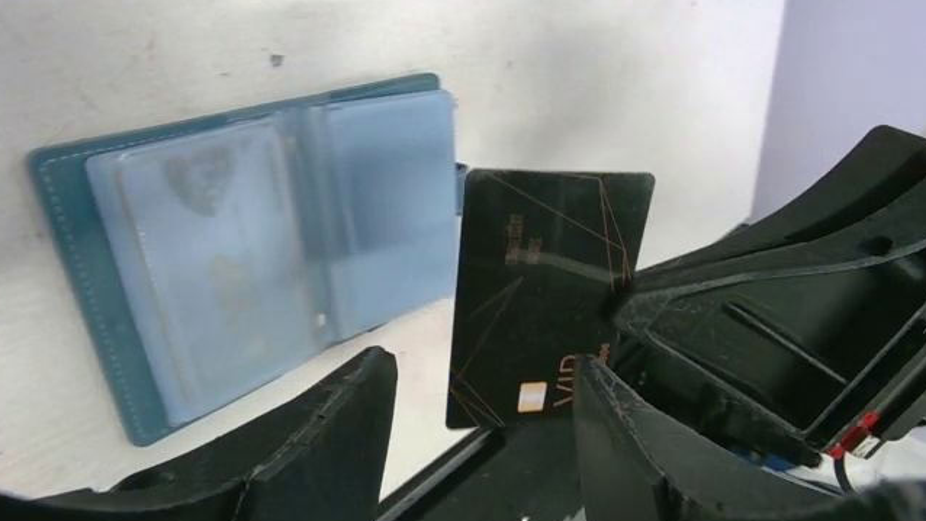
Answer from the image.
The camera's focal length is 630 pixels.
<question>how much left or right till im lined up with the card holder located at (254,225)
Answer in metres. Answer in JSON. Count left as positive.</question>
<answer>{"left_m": 0.082}</answer>
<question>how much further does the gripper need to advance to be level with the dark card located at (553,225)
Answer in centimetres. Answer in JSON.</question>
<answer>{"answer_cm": 3.9}</answer>
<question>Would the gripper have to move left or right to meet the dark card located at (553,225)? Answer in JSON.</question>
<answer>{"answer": "right"}</answer>
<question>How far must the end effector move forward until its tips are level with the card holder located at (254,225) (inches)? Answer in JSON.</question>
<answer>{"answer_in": 2.9}</answer>
